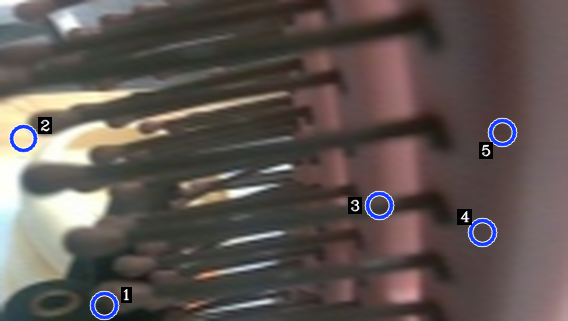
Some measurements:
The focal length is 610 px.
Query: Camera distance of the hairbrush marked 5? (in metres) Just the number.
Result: 0.046
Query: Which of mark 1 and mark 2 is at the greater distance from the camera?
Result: mark 2
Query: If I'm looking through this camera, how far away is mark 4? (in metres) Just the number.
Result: 0.051
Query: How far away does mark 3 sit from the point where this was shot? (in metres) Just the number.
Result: 0.055
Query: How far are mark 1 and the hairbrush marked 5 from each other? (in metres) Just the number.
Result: 0.051
